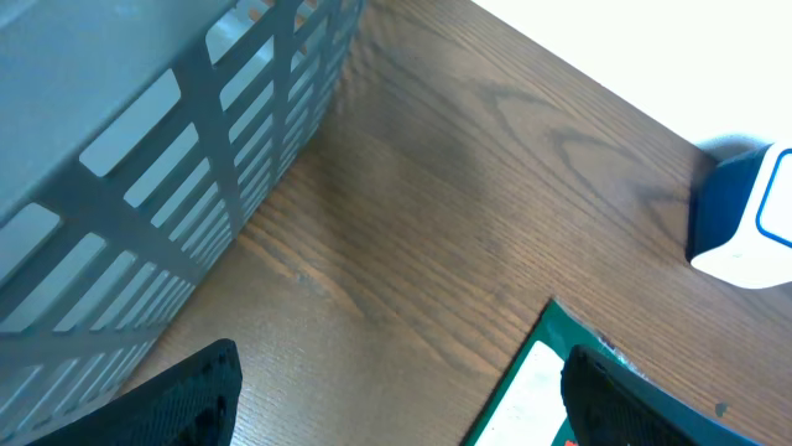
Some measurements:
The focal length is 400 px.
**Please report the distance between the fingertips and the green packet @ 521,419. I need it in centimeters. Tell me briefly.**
The gap between the jaw tips and the green packet @ 521,419 is about 27.5 cm.

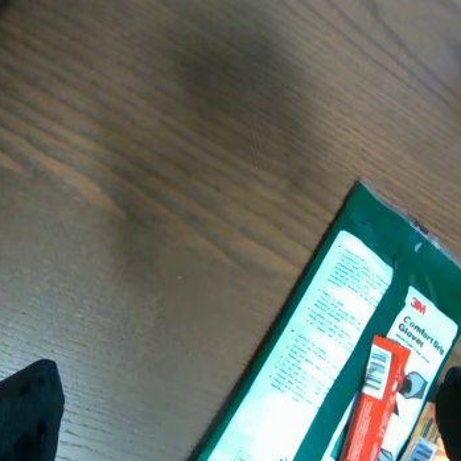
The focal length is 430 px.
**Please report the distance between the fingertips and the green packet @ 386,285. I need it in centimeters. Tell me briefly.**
The gap between the jaw tips and the green packet @ 386,285 is about 23.7 cm.

